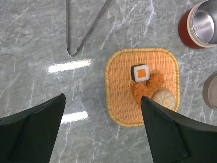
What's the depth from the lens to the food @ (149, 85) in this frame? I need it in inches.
13.3 in.
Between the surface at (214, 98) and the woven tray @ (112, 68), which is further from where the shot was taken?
The surface at (214, 98).
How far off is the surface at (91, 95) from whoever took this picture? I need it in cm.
34.8 cm.
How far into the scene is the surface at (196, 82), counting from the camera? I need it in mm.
389 mm.
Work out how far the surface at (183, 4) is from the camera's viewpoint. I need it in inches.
14.5 in.
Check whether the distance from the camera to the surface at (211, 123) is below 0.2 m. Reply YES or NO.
NO.
